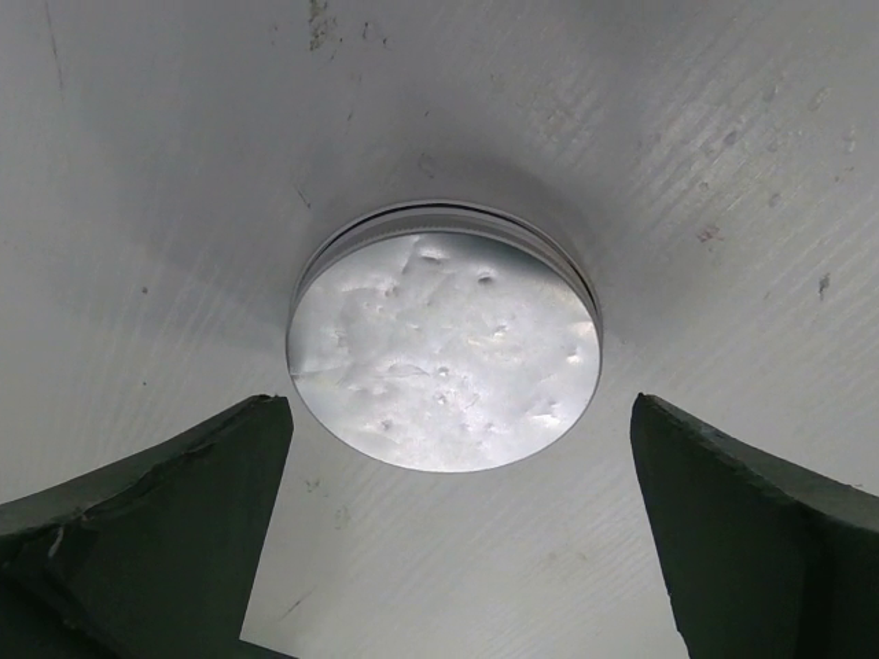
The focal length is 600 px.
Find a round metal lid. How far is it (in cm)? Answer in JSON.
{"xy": [444, 346], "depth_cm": 15.5}
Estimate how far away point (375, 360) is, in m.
0.16
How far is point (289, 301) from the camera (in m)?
0.16
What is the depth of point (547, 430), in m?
0.17
